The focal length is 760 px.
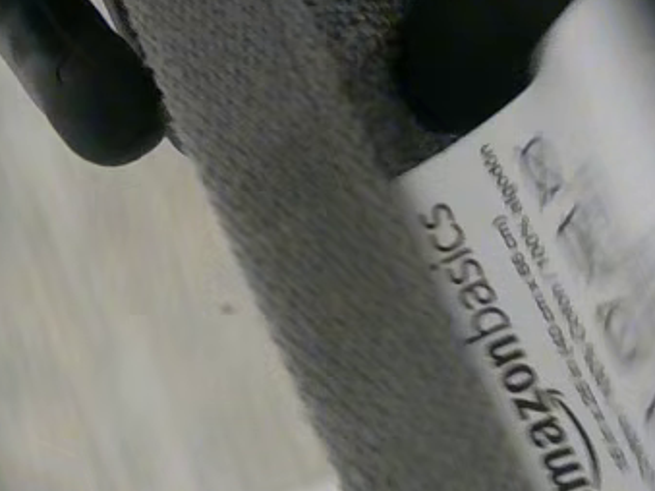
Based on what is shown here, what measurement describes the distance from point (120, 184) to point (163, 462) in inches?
8.31

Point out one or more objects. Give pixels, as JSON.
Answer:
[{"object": "white printed label", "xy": [578, 337]}]

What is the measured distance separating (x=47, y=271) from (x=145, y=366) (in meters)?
0.101

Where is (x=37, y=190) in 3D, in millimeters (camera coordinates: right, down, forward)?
(-211, -41, 552)

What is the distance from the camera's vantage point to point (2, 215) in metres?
0.554

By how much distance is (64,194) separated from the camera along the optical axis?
1.812 ft

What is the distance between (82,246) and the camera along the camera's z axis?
0.559 m

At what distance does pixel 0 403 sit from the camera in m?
0.573

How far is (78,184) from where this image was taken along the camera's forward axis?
0.551 metres

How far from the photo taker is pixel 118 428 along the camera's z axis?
1.905 feet

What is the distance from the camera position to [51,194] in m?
0.552

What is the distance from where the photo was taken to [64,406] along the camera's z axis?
576 millimetres

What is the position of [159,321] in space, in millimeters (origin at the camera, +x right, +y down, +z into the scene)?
(-124, 55, 569)
